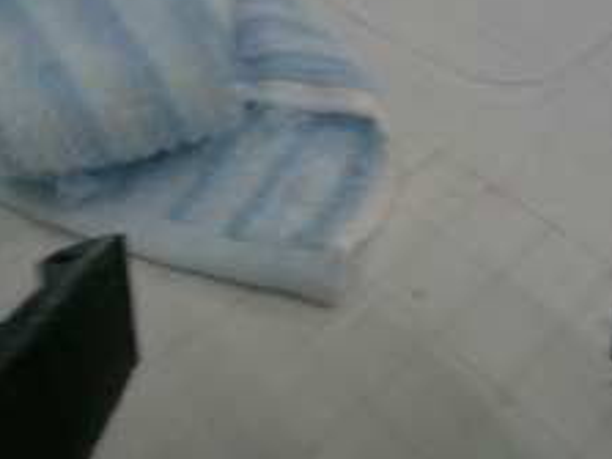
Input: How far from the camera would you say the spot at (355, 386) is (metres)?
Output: 0.131
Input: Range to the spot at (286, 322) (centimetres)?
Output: 14.1
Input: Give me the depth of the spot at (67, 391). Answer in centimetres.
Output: 7.6
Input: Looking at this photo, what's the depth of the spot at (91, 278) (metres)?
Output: 0.085
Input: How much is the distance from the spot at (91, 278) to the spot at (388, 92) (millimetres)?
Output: 133
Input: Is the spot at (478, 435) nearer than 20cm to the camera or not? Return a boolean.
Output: True
